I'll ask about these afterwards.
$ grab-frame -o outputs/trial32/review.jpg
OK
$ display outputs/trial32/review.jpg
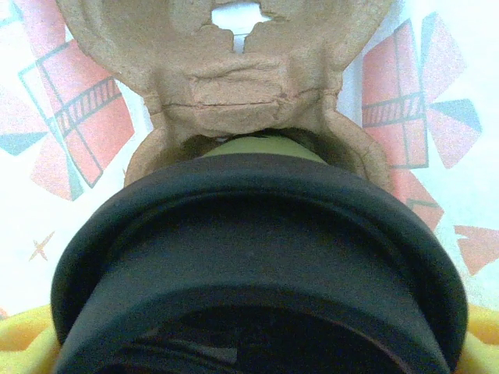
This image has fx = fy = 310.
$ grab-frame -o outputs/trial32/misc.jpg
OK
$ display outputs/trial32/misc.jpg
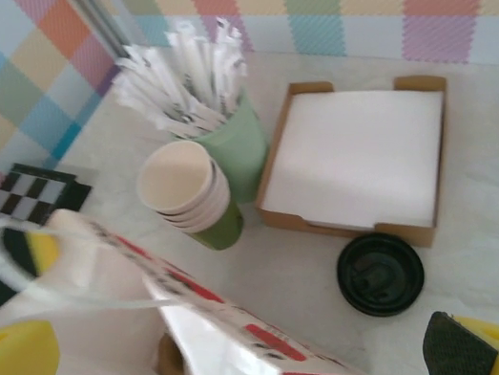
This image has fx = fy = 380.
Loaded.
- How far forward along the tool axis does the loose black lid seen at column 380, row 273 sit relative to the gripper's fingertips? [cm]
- 27.0 centimeters.
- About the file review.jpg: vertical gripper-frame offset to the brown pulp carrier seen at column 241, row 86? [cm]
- Shift 5.5 centimeters up to line up.
